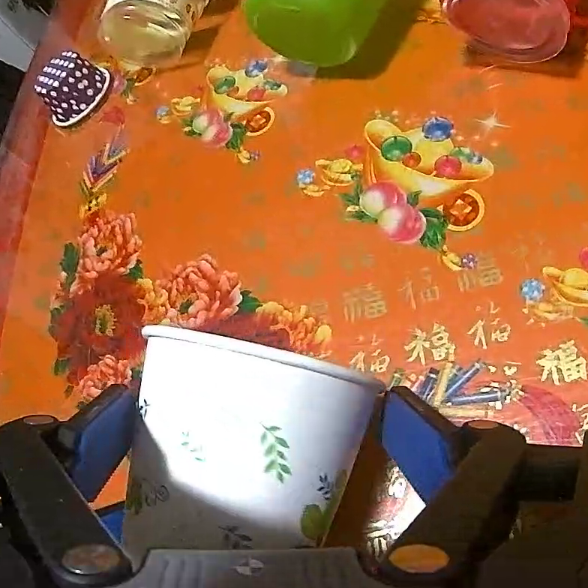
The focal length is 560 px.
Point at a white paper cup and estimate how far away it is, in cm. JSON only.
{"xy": [247, 440], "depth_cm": 10.8}
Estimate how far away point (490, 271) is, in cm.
17.6
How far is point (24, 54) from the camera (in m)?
1.078
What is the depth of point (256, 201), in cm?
23.9
